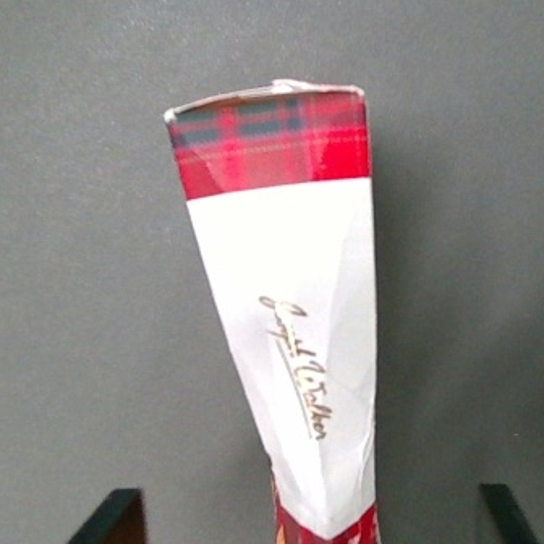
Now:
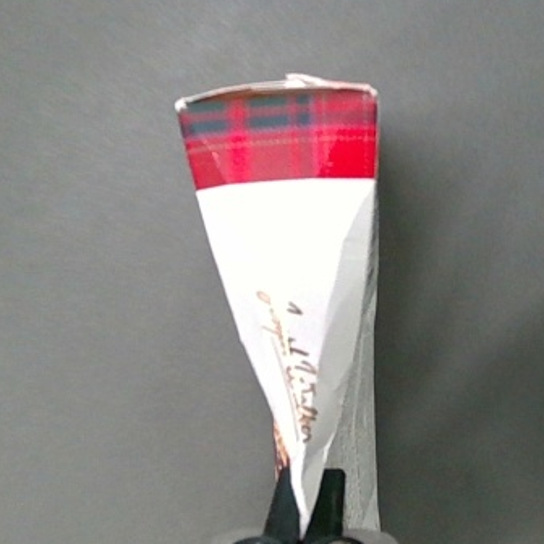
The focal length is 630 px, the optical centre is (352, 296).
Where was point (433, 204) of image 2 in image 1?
[415, 201]
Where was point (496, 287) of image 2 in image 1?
[480, 285]
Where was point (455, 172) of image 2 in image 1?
[438, 168]
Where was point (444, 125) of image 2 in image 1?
[426, 120]
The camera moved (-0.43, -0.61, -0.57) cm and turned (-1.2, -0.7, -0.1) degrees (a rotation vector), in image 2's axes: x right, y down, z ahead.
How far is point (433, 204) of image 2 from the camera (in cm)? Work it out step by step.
In image 1: (415, 201)
Lens distortion: small
Corrected for the turn = (415, 201) rotated by (1.2, 0.7, 0.1) degrees = (423, 187)
Shift in y = 187 - 204 = -17 px
Pixels from centre = 187 - 296 = -109 px
Depth = (focal length * move down - pixels from centre * move ahead) / shift = (630 * (-0.61) - (-109) * (-0.57)) / (-17) = (-384.3 - 62.13) / (-17) = -446.43 / (-17) = 26.3 cm
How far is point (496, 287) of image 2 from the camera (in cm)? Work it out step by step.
In image 1: (480, 285)
Lens distortion: small
Corrected for the turn = (480, 285) rotated by (1.2, 0.7, 0.1) degrees = (488, 272)
Shift in y = 272 - 287 = -15 px
Pixels from centre = 272 - 296 = -24 px
Depth = (focal length * move down - pixels from centre * move ahead) / shift = (630 * (-0.61) - (-24) * (-0.57)) / (-15) = (-384.3 - 13.68) / (-15) = -397.98 / (-15) = 26.5 cm
